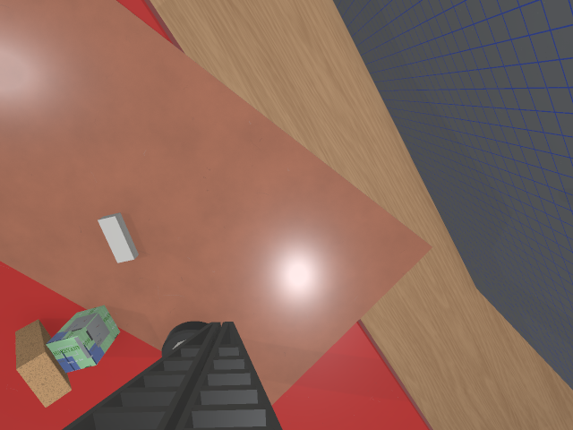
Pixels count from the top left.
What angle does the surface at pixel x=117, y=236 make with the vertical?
about 89°
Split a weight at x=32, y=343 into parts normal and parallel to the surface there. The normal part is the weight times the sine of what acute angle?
about 0°
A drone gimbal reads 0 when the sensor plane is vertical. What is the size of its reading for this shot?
about 70°
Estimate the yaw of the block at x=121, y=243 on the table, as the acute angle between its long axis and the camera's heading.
about 15°
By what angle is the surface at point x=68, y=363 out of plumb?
about 90°
